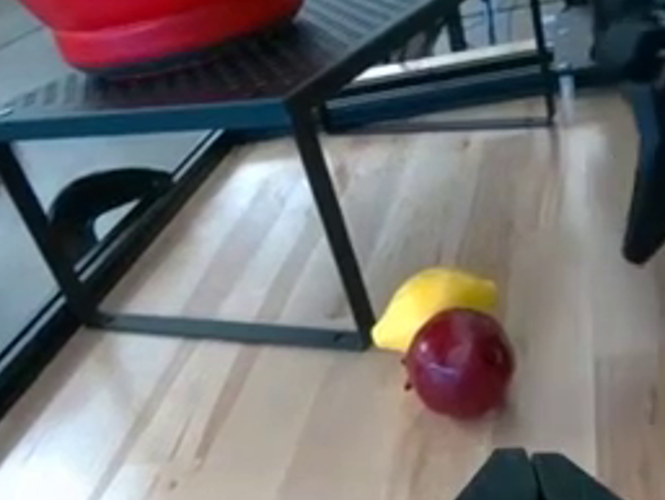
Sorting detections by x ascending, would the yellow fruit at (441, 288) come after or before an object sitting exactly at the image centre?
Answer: after
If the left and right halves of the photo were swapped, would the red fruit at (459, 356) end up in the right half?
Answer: no
